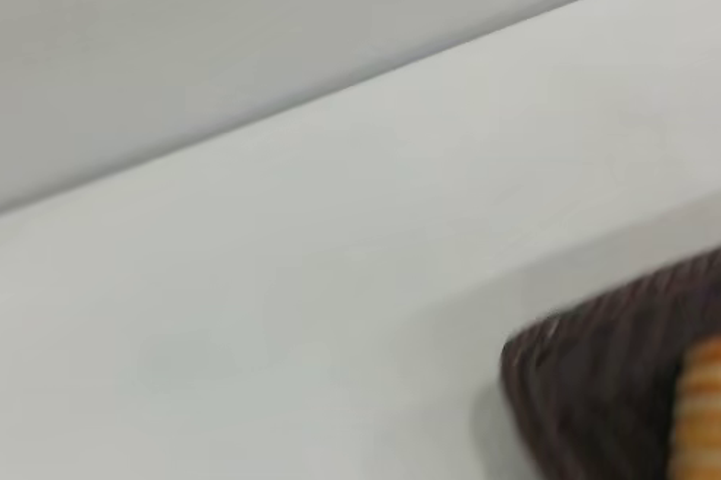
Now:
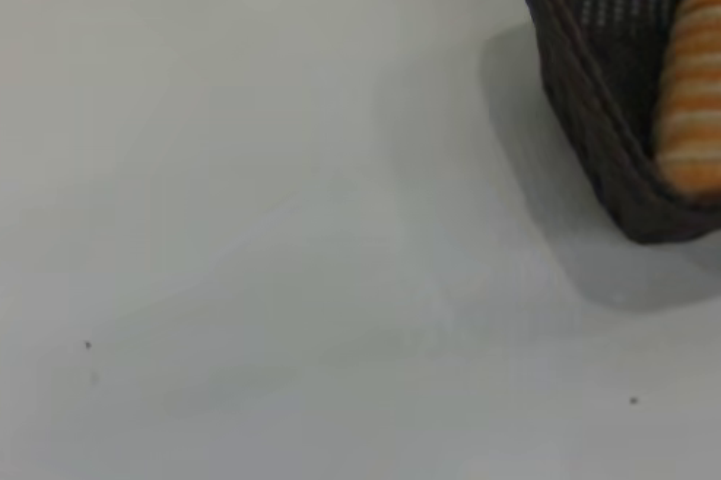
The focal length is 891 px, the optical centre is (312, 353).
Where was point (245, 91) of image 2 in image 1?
[215, 470]
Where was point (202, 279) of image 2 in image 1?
out of view
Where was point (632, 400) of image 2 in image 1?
out of view
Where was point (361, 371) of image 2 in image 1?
out of view
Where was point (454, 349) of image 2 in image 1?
out of view
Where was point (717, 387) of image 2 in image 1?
out of view
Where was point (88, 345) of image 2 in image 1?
out of view
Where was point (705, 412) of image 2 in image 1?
out of view
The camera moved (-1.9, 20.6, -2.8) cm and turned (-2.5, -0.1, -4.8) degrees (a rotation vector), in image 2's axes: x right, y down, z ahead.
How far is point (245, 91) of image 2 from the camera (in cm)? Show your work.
Same point in image 1: (215, 470)
Lens distortion: small
Corrected for the turn = (215, 470) rotated by (2.5, 0.1, 4.8) degrees = (209, 422)
Parallax in y = 422 - 91 = 331 px
Pixels from centre = 422 - 353 = 69 px
Depth = (focal length × move down - pixels from centre × move ahead) / parallax = (891 × 20.6 - 69 × (-2.8)) / 331 = (18354.6 - (-193.2)) / 331 = 18547.8 / 331 = 56.0 cm
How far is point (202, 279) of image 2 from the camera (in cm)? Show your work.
Same point in image 1: out of view, so can't triangulate
Depth by eye ≈ 51.9 cm
